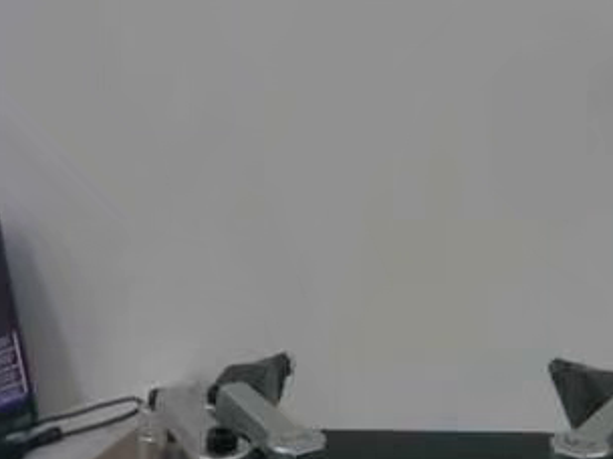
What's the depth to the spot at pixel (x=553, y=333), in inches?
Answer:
27.2in
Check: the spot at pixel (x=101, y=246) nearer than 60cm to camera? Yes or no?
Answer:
no
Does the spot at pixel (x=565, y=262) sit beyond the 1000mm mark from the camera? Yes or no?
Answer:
no
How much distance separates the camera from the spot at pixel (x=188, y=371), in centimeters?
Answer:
81.6cm
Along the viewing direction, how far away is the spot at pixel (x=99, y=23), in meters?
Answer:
0.820m
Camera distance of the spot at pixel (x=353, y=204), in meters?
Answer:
0.744m
